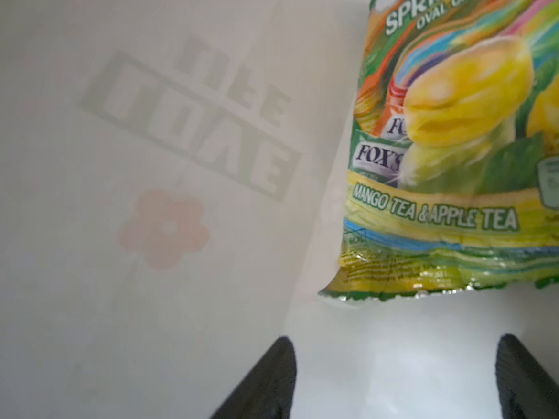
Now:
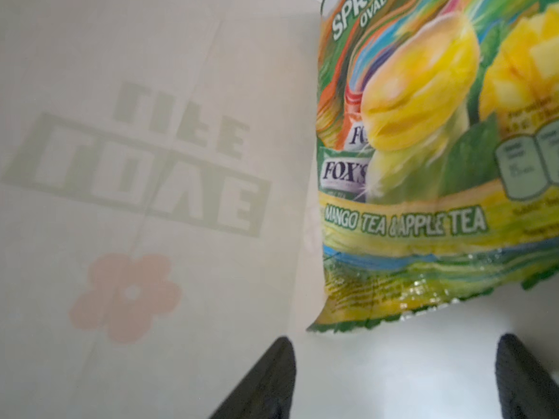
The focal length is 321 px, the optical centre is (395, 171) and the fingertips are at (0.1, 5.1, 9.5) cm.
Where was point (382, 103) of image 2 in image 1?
[427, 102]
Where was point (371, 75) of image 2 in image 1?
[420, 74]
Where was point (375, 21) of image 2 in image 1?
[432, 26]
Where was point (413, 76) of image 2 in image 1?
[464, 84]
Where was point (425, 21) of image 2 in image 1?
[484, 37]
